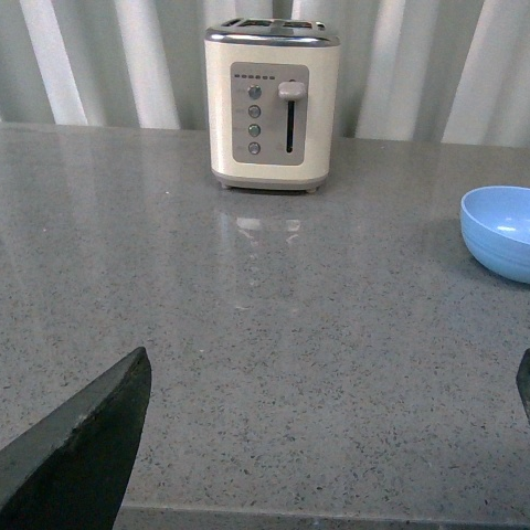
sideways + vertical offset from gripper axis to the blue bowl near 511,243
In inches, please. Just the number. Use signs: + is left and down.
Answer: -6.8, 3.5
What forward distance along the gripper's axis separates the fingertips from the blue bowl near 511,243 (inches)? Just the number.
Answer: 9.5
